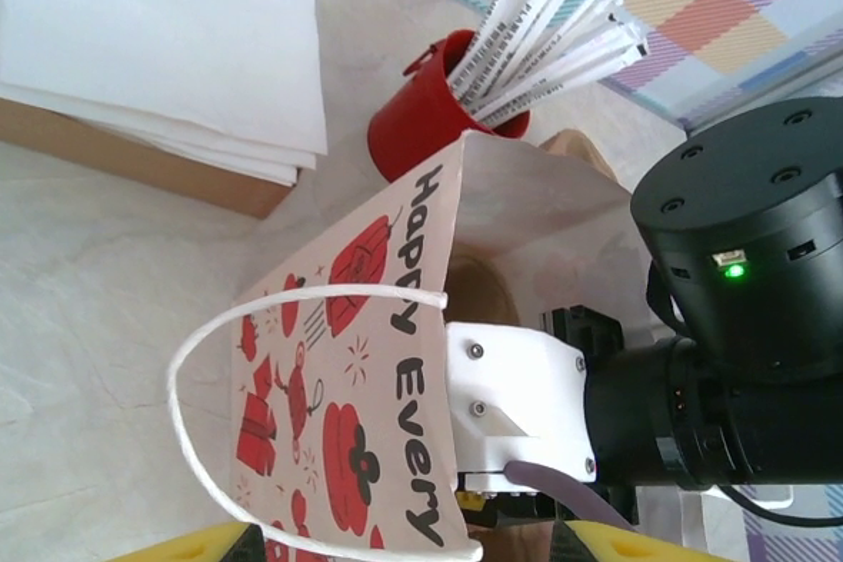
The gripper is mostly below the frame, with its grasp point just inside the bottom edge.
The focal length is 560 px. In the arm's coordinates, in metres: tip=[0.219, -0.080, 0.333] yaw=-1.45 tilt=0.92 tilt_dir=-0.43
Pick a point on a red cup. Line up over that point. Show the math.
Red cup: at (422, 120)
Going straight down, the gripper lands at: (114, 518)
Gap right in the image ~ 0.176 m
Gap up in the image ~ 0.308 m
Image right, in the arm's axes = (cos(yaw), sin(yaw)) = (cos(-1.45), sin(-1.45)) = (0.121, -0.993)
Image up, in the arm's axes = (-sin(yaw), cos(yaw)) = (0.993, 0.121)
Move = gap right * image right + gap up * image up = 0.176 * (0.121, -0.993) + 0.308 * (0.993, 0.121) = (0.327, -0.137) m
Target = tip + move = (0.219, -0.080) + (0.327, -0.137) = (0.546, -0.217) m
Length of the move = sqrt(0.327**2 + (-0.137)**2) = 0.355 m
Lined up to begin with (within 0.02 m)? 0.355 >= 0.02, so no
